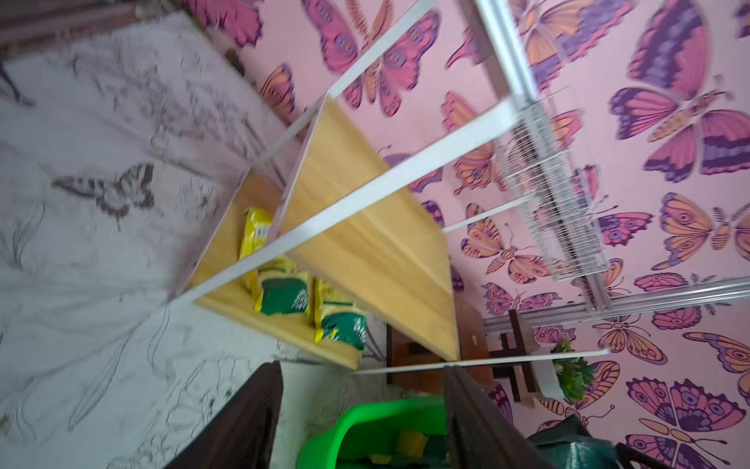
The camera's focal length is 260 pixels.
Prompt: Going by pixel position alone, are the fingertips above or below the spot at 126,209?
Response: In the camera image, the fingertips are below the spot at 126,209.

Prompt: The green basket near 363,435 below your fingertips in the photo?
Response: Yes.

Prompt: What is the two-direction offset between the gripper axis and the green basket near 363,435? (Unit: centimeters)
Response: Move the gripper 0.1cm right and 38.8cm down.

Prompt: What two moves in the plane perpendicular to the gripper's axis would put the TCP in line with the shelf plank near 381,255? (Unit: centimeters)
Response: Move 1.9cm right and 5.8cm down.

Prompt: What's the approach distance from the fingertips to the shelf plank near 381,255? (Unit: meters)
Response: Approx. 0.172m.

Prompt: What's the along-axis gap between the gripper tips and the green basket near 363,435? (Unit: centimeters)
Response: Looks like 18.0cm.

